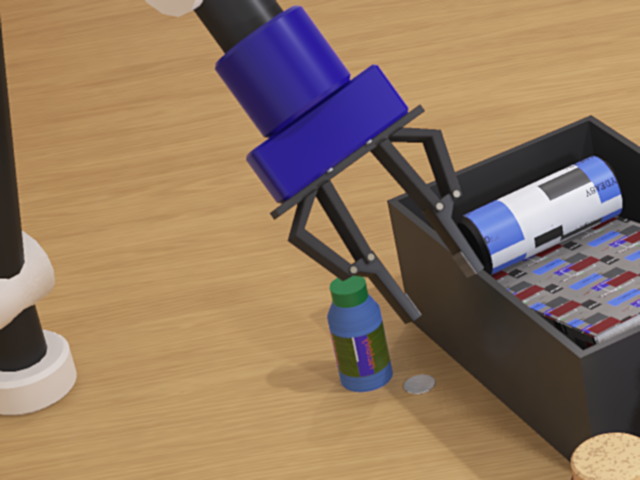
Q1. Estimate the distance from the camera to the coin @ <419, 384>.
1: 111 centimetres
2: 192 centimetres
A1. 2

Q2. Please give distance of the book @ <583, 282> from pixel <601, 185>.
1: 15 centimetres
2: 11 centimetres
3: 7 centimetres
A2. 2

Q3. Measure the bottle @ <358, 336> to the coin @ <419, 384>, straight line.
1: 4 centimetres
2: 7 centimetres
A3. 2

